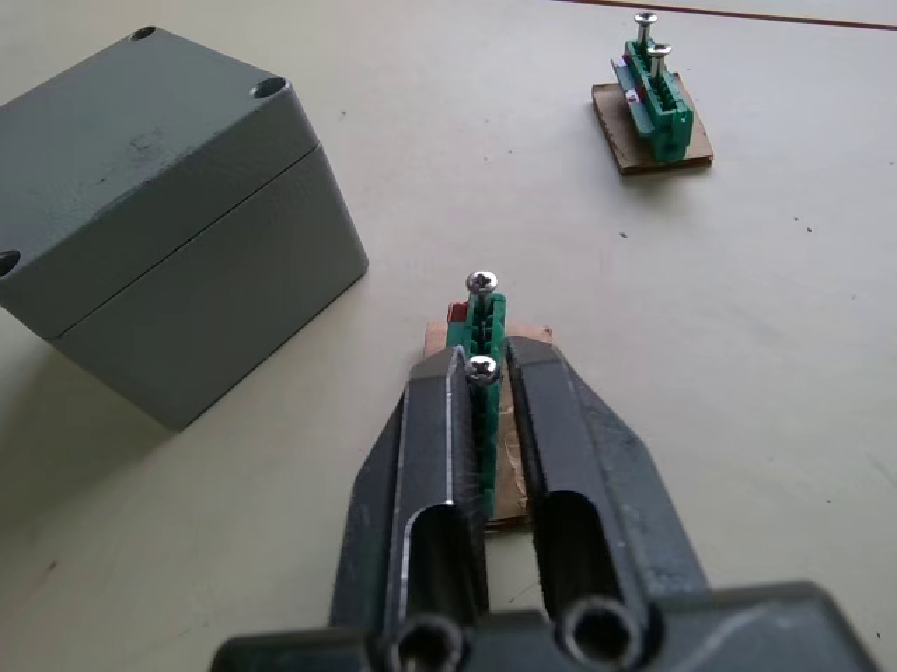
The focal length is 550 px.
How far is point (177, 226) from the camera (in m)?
0.109
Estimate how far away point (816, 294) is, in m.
0.127
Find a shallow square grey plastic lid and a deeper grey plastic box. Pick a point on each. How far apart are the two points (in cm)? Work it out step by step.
Shallow square grey plastic lid: at (138, 146), depth ≈ 11.0 cm
Deeper grey plastic box: at (178, 231), depth ≈ 11.0 cm
Difference across the image ≈ 1.9 cm
Depth difference = 11.0 - 11.0 = 0.0 cm
Distance = sqrt(difference across the image^2 + depth difference^2) = sqrt(1.9^2 + 0.0^2) = 1.9 cm
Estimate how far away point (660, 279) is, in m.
0.136
